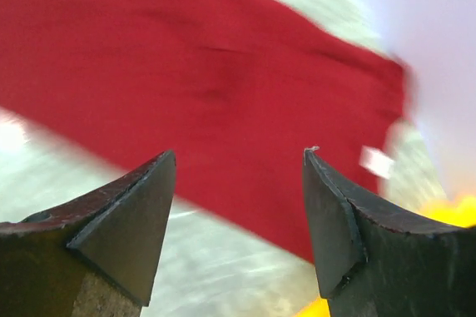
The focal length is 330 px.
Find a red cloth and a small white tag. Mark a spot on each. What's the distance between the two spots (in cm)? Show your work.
Red cloth: pixel (113, 40), depth ≈ 33.5 cm
Small white tag: pixel (376, 161), depth ≈ 41.7 cm
Offset across the image ≈ 33.1 cm
Depth offset = 41.7 - 33.5 = 8.2 cm
Total distance = √(offset across the image² + depth offset²) = √(33.1² + 8.2²) = 34.1 cm
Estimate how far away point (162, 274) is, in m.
0.347
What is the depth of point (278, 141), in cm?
37.0
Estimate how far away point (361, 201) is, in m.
0.088
